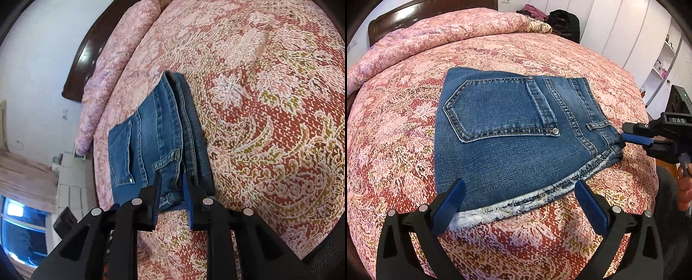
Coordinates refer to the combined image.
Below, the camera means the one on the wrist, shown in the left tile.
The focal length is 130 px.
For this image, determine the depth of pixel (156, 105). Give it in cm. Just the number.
19.5

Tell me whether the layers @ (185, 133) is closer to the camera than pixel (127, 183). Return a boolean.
true

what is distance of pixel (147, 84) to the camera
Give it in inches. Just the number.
12.4

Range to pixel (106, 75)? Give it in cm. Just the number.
70.4

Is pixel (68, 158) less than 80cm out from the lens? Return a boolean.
false

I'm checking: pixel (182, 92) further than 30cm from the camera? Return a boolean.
false

